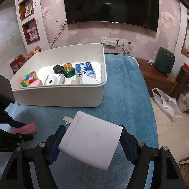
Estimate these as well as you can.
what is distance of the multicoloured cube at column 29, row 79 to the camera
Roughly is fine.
23 centimetres.

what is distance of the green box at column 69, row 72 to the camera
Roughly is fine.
29 centimetres.

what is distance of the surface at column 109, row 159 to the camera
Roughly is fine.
7 centimetres.

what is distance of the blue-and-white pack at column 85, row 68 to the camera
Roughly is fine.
28 centimetres.

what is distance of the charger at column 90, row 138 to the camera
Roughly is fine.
8 centimetres.

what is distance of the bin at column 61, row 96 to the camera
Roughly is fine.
18 centimetres.

